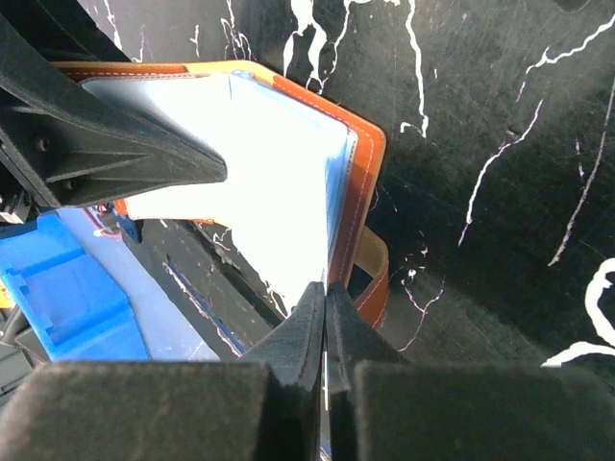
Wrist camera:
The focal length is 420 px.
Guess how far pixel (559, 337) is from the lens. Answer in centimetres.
12.6 cm

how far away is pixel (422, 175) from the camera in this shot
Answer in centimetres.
14.1 cm

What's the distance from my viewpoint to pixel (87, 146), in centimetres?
18.7 cm

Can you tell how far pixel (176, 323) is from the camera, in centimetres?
46.1 cm

